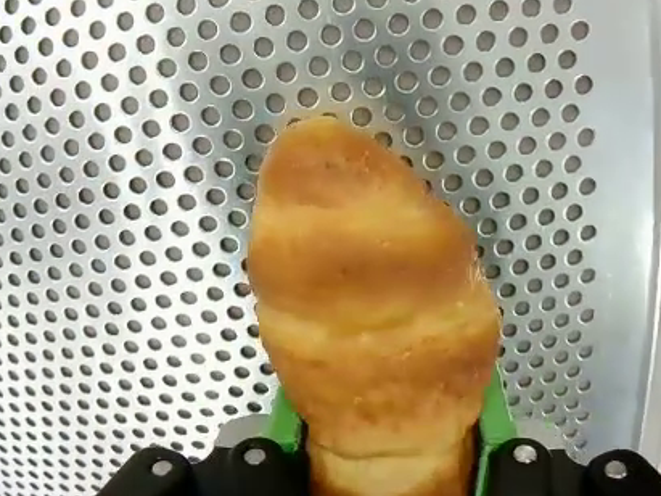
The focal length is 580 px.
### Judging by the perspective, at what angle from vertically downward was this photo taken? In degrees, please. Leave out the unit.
26

